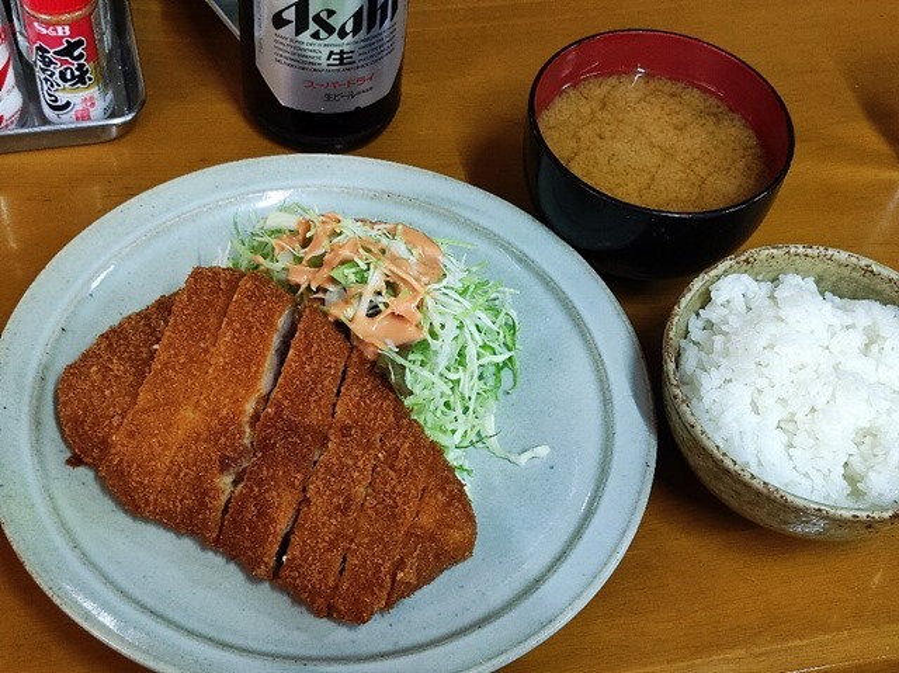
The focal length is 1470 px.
What's the distance to the orange dressing at (381, 285) from the camera position? Write numbers in words. twenty-four inches
What's the distance to the fried pork cutlet at (274, 454) from the camera position? Write numbers in words. twenty-two inches
What's the distance to the shredded cabbage at (445, 349) from the camera position? Write numbers in words. twenty-five inches
What's the distance to point (35, 191) from the camera position? Write numbers in words. twenty-seven inches
What's the distance to the miso soup bowl rim at (644, 208) from the camera position? Write numbers in words. twenty-four inches
What's the distance to point (646, 68) from the camera position? Write numbers in words. twenty-eight inches
checking depth order, the bottle label at (69, 70) or the breaded cutlet slice at (226, 408) nearer the camera? the breaded cutlet slice
Give the depth of point (276, 142) relative to the camera. Write numbers in words. twenty-eight inches
